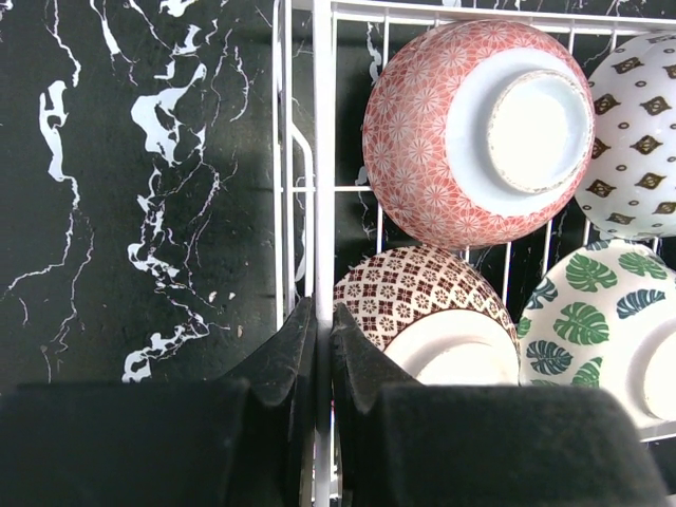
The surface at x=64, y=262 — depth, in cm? Around 23.5 centimeters
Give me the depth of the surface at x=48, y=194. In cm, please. Around 22.6 centimeters
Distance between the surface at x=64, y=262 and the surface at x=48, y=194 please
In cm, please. Around 3.9 centimeters
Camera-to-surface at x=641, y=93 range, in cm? Around 19.9 centimeters
